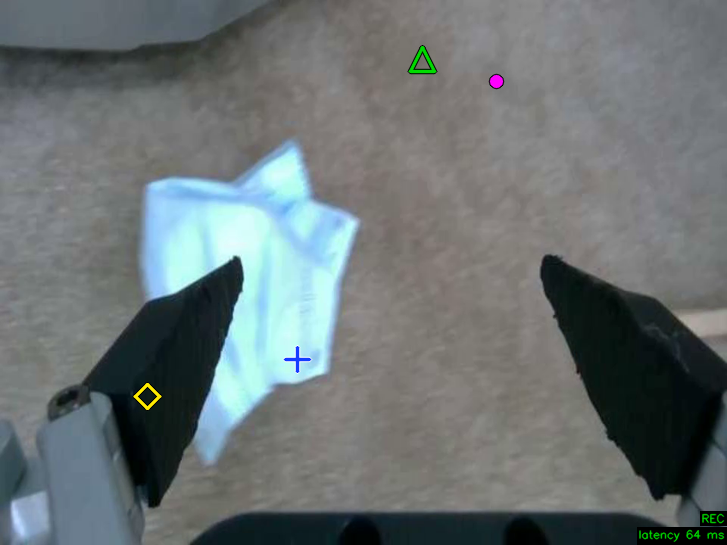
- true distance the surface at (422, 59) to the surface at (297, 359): 193 mm
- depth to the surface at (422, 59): 276 mm
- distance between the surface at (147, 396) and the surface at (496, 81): 286 mm
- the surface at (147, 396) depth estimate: 77 mm
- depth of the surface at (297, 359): 185 mm
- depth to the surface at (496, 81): 285 mm
